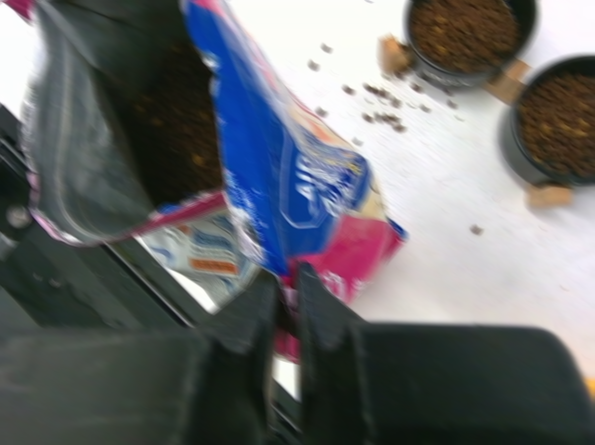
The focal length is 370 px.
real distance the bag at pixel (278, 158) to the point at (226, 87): 1.2 inches
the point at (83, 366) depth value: 1.2 inches
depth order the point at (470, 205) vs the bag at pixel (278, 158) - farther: the point at (470, 205)
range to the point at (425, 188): 16.0 inches
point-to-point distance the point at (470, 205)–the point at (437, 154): 2.6 inches
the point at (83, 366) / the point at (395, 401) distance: 1.0 inches
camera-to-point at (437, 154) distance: 16.0 inches
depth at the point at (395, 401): 1.2 inches
